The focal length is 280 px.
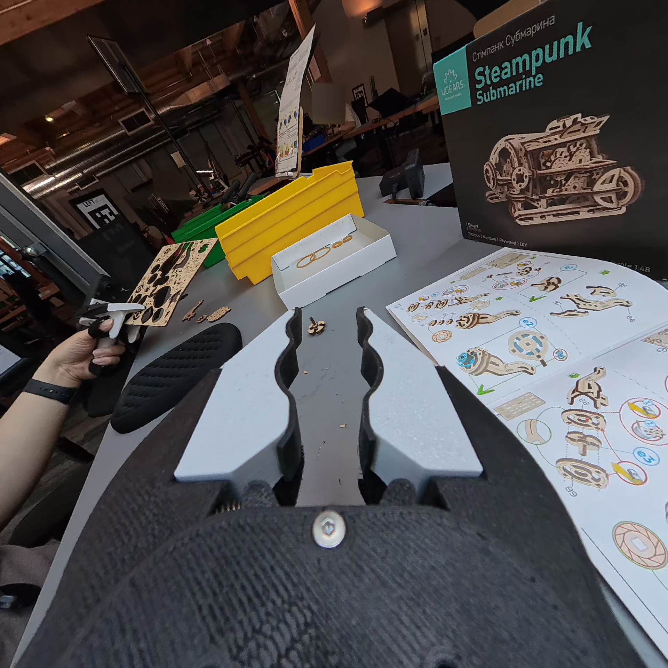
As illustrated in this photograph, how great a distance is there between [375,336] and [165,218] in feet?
16.607

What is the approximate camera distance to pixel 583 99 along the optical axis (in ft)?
0.570

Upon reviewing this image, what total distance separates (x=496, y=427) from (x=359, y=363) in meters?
0.186

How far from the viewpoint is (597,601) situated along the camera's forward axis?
4.5cm

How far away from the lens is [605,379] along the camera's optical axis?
0.155 meters

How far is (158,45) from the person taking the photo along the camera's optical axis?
3584 millimetres

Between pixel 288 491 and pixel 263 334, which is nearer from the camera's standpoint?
pixel 263 334

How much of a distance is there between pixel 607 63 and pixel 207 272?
2.874 feet

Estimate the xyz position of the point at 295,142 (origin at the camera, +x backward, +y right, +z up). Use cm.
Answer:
(-108.1, -15.0, 73.7)

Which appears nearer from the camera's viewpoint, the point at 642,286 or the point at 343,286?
the point at 642,286

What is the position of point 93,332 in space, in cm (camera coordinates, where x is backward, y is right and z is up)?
(-45.9, -39.4, 0.3)

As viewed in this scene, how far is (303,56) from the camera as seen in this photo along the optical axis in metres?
1.020

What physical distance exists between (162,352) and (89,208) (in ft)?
4.790

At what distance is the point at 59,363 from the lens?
460 millimetres

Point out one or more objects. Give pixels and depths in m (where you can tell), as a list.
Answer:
- sheet [169, 281]: 0.461 m
- black kit box [542, 144]: 0.208 m
- yellow bin [289, 216]: 0.508 m
- white tray [332, 260]
- green bin [202, 224]
- open instruction booklet [542, 361]: 0.177 m

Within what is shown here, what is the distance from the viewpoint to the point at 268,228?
501mm

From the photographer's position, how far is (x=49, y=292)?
367.3cm

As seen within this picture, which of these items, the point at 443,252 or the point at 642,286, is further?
the point at 443,252
